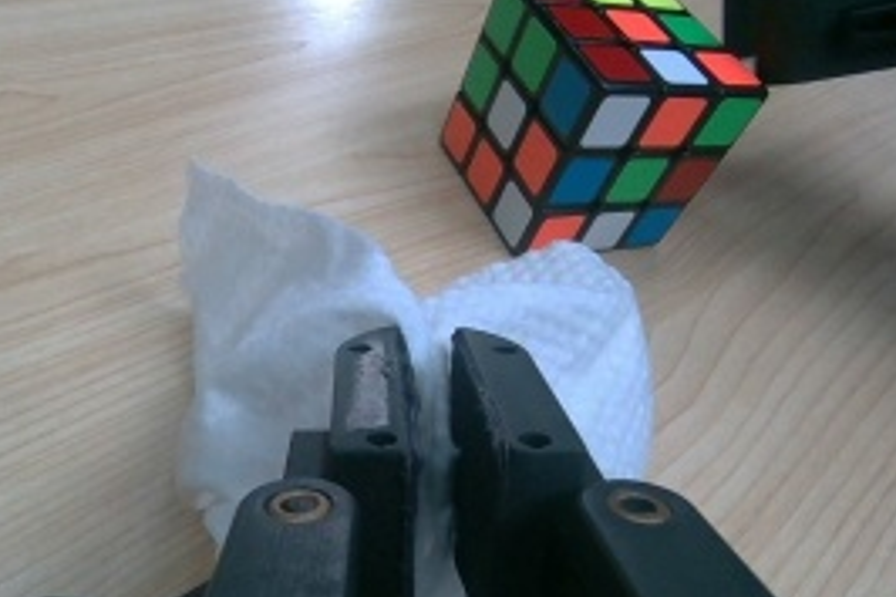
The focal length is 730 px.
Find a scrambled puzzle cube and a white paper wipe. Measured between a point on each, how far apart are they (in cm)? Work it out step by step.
Scrambled puzzle cube: at (608, 102), depth ~ 17.2 cm
White paper wipe: at (294, 285), depth ~ 11.6 cm
Offset in the image plane ~ 8.5 cm
Depth offset = 17.2 - 11.6 = 5.6 cm
Total distance = sqrt(offset in the image plane**2 + depth offset**2) = sqrt(8.5**2 + 5.6**2) = 10.2 cm
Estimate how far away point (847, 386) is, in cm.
21.5
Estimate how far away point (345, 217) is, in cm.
20.6
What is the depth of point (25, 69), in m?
0.211
